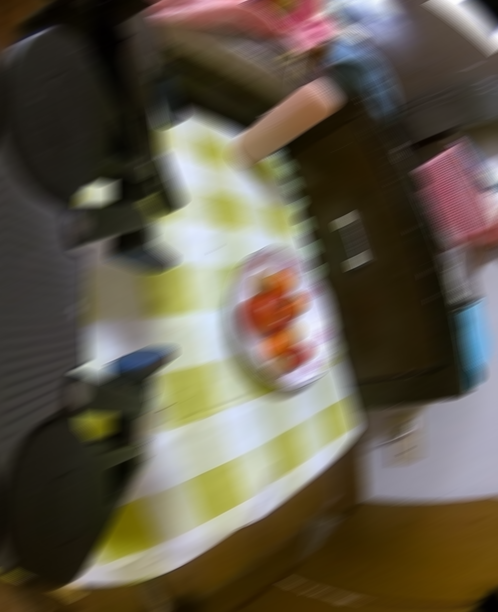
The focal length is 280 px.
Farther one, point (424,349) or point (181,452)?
point (424,349)

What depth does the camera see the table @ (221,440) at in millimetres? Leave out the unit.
283

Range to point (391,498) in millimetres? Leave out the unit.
672

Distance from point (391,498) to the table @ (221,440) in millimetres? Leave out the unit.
822

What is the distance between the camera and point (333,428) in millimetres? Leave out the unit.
389

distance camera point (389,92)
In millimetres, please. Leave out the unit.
411

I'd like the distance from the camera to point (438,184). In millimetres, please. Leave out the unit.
482

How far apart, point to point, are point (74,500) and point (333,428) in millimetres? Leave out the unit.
417

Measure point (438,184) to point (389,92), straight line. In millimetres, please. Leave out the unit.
236

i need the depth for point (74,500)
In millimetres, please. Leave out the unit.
46

